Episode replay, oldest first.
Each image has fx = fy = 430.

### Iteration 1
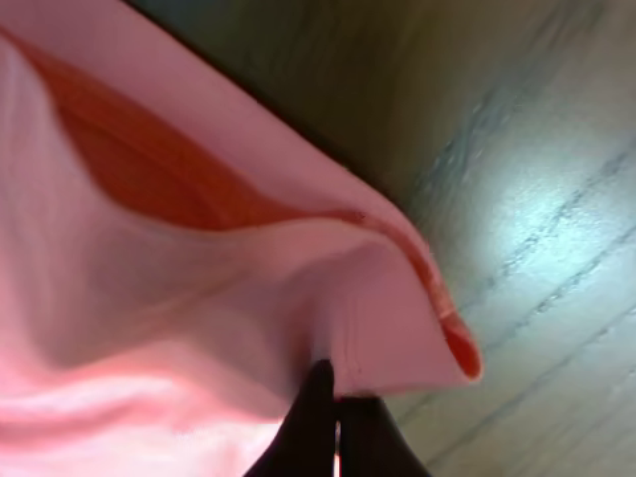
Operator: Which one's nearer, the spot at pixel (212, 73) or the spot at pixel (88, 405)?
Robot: the spot at pixel (212, 73)
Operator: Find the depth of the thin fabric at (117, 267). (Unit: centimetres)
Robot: 8.6 cm

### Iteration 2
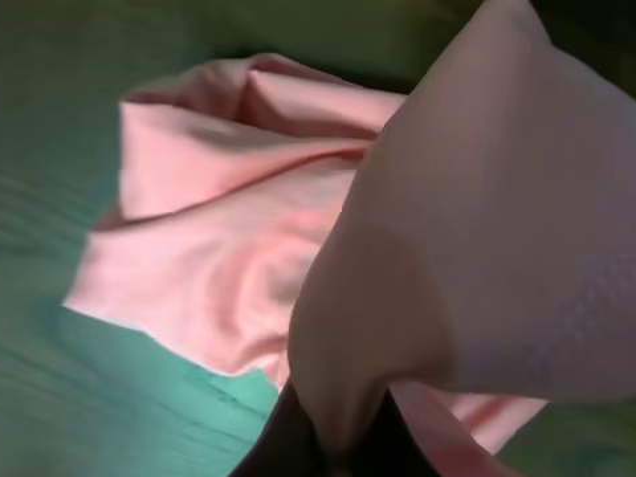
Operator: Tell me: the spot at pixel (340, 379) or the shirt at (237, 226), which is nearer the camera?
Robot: the spot at pixel (340, 379)
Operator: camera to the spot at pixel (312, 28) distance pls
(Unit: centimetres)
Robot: 20.1 cm
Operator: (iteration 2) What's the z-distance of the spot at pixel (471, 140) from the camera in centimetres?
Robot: 19.7 cm

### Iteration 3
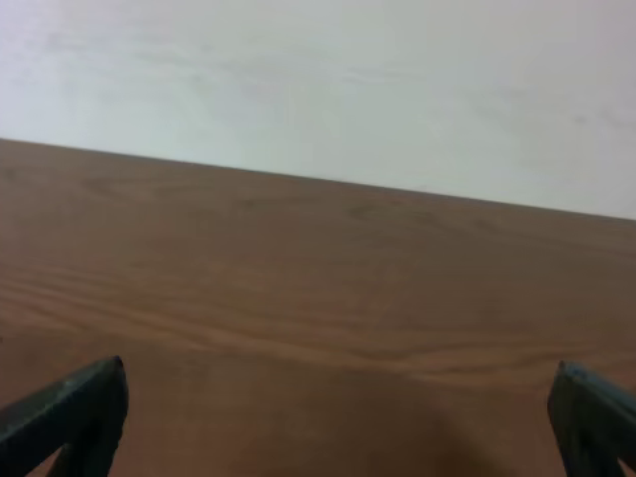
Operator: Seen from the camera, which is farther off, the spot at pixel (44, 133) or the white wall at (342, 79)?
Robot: the spot at pixel (44, 133)
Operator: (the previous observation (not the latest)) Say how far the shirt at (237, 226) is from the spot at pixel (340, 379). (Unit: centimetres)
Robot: 14.1 cm
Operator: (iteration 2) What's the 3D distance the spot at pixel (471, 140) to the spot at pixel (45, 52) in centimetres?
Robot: 20.8 cm
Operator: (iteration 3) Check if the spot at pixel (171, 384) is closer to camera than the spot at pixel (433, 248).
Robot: yes
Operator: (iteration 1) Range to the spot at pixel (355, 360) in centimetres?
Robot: 9.2 cm
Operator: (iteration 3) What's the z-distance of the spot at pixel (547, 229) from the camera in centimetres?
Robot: 53.8 cm
